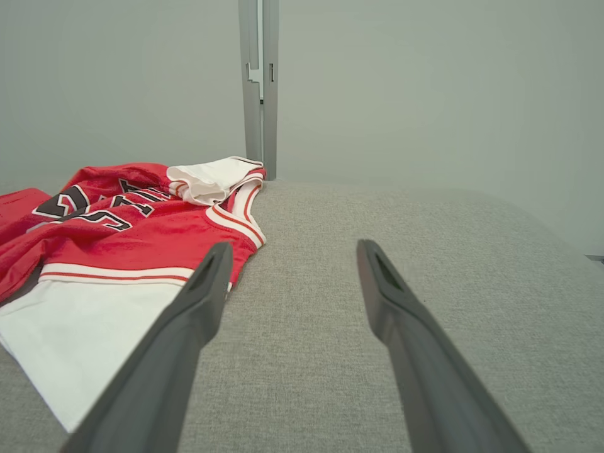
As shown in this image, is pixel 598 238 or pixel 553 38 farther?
pixel 598 238

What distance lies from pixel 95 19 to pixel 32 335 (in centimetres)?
67.8

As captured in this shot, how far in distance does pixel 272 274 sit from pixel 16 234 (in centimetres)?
24.4

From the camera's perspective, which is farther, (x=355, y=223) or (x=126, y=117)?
(x=126, y=117)

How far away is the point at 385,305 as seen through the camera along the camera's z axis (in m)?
0.081

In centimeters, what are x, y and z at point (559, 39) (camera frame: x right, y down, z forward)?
(51.6, -37.5, 62.3)

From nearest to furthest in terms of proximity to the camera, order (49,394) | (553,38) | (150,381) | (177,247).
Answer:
(150,381) < (49,394) < (177,247) < (553,38)

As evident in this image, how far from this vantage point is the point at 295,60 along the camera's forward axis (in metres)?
0.649

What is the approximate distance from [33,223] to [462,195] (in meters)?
0.539

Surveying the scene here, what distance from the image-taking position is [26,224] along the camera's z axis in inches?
10.64

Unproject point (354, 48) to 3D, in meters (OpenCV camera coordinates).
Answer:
(0.108, -0.367, 0.637)

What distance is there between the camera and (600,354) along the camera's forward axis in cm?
24.1

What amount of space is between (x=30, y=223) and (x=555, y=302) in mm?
491

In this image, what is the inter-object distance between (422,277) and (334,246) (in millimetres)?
87

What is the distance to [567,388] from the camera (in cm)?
21.4

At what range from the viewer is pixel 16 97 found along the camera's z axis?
65.9cm

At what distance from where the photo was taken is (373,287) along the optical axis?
8.9cm

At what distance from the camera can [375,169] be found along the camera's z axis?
77.8 cm

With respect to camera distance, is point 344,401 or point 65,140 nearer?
point 344,401

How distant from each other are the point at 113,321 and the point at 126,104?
0.639 meters

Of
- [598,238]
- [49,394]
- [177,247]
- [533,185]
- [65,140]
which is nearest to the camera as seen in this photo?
[49,394]

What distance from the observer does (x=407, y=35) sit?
2.043 ft

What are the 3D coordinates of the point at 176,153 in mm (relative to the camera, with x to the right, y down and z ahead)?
(-310, -181, 742)
